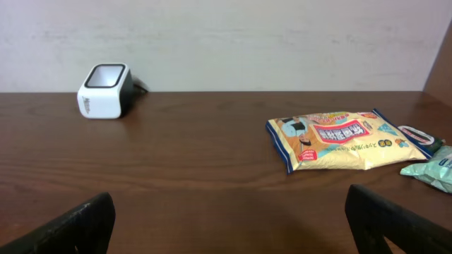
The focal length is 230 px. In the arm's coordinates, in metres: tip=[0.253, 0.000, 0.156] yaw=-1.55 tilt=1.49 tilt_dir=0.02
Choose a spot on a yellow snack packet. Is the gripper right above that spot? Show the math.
Yellow snack packet: pixel (346, 140)
Going straight down, the gripper lands: below the picture
Error right in the picture ≈ 0.193 m
Error up in the picture ≈ 0.242 m
Picture right, in the arm's axes = (cos(yaw), sin(yaw)) = (cos(-1.55), sin(-1.55)) = (0.021, -1.000)
Picture up, in the arm's axes = (-sin(yaw), cos(yaw)) = (1.000, 0.021)
Move = error right * picture right + error up * picture up = 0.193 * (0.021, -1.000) + 0.242 * (1.000, 0.021) = (0.246, -0.188) m
Target = tip + move = (0.253, 0.000) + (0.246, -0.188) = (0.499, -0.188) m
Length of the move = sqrt(0.246^2 + (-0.188)^2) = 0.310 m
Lined up (within 0.02 m)? 0.310 >= 0.02, so no
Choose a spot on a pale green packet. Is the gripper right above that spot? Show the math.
Pale green packet: pixel (432, 172)
Going straight down, the gripper lands: below the picture
Error right in the picture ≈ 0.290 m
Error up in the picture ≈ 0.182 m
Picture right, in the arm's axes = (cos(yaw), sin(yaw)) = (cos(-1.55), sin(-1.55)) = (0.021, -1.000)
Picture up, in the arm's axes = (-sin(yaw), cos(yaw)) = (1.000, 0.021)
Move = error right * picture right + error up * picture up = 0.290 * (0.021, -1.000) + 0.182 * (1.000, 0.021) = (0.188, -0.286) m
Target = tip + move = (0.253, 0.000) + (0.188, -0.286) = (0.441, -0.286) m
Length of the move = sqrt(0.188^2 + (-0.286)^2) = 0.342 m
Lined up (within 0.02 m)? 0.342 >= 0.02, so no
